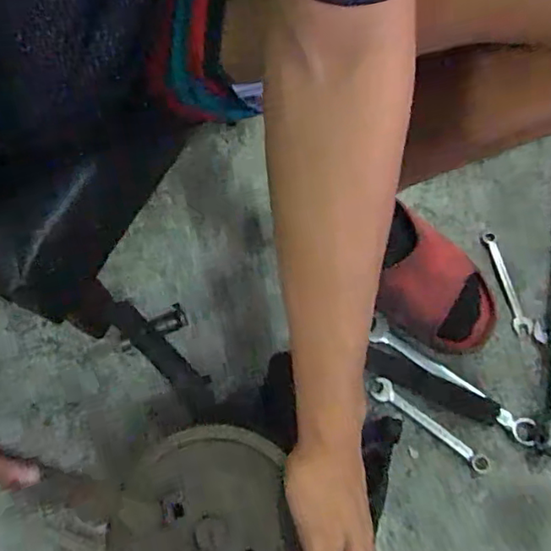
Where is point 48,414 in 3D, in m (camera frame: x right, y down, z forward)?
(-0.252, 0.154, 0.636)

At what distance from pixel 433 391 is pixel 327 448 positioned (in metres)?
0.301

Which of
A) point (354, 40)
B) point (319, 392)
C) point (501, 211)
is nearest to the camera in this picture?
point (354, 40)

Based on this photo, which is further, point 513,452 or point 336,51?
point 513,452

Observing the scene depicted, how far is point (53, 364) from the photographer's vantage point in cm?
64.9

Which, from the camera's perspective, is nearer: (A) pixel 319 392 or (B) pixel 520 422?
(A) pixel 319 392

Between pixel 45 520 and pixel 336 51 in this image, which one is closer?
pixel 336 51

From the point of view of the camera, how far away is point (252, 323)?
0.659m

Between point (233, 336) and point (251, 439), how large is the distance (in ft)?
0.789

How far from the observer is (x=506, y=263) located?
681mm

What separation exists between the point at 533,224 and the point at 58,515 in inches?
24.76

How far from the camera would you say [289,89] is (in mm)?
307

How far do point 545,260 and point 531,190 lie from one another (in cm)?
9.4

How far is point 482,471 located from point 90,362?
0.444 meters

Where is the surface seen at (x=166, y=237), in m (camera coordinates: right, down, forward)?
(-0.132, -0.046, 0.698)

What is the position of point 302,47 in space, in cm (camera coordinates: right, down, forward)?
(1.4, -11.5, 29.0)

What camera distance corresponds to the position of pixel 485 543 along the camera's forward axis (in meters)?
0.588

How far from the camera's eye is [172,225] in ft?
2.314

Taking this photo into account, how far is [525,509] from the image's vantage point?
59.8 cm

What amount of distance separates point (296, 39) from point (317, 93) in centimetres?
2.9

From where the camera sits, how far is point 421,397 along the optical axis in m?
0.637

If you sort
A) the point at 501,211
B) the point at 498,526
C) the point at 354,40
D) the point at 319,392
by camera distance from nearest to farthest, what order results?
the point at 354,40 → the point at 319,392 → the point at 498,526 → the point at 501,211

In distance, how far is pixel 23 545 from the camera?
59.0 cm
